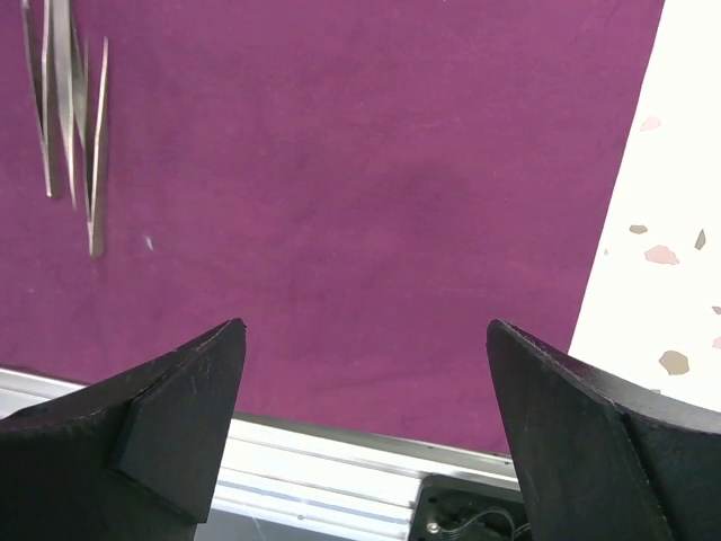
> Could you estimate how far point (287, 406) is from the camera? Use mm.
317 millimetres.
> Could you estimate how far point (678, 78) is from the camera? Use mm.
230 millimetres.
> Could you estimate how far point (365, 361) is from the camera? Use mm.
299 millimetres.
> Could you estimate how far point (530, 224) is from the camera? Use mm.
260 millimetres.
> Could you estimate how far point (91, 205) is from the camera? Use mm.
282 millimetres.
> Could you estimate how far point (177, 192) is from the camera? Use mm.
275 millimetres.
